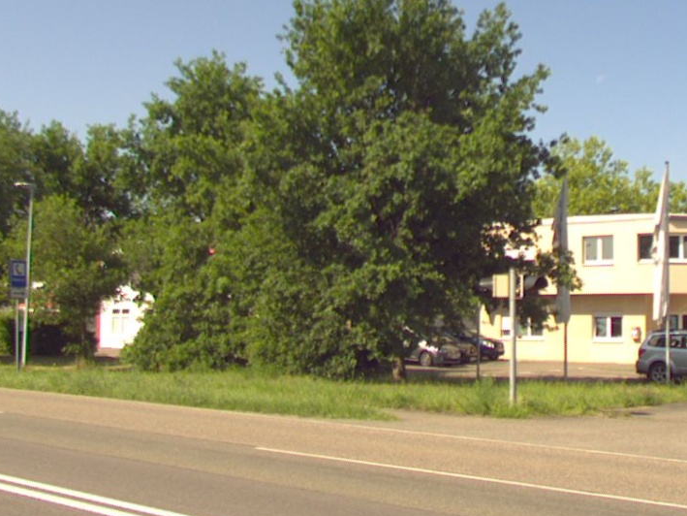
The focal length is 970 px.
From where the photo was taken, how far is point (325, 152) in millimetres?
23996

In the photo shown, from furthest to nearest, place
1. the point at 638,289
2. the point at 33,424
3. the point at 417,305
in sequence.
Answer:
the point at 638,289, the point at 417,305, the point at 33,424

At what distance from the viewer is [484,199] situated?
2270 cm

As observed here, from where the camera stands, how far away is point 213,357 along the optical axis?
30080 millimetres

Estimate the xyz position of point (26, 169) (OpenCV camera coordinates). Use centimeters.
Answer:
(-1356, -368, 4203)

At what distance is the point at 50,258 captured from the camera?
3424 cm

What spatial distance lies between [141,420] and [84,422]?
81 centimetres

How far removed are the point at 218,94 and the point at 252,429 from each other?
29.0 metres

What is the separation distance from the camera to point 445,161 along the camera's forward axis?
868 inches

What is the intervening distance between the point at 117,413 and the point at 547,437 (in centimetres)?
697

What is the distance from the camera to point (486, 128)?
22.0 metres

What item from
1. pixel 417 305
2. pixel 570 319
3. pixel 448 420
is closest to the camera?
pixel 448 420

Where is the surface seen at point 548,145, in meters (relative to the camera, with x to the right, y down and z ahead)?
(5.56, -2.95, 26.05)

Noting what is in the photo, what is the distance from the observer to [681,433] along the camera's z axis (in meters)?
14.3

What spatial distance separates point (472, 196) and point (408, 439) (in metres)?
11.5

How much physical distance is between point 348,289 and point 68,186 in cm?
3055

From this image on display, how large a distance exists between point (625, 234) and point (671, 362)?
14097mm

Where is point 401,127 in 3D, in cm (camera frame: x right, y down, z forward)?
(140, -298, 2288)

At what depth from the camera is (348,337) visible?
78.1 ft

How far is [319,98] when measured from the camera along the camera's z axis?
85.6 feet

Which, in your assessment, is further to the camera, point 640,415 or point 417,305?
point 417,305

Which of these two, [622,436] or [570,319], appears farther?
[570,319]

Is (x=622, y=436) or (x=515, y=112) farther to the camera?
(x=515, y=112)
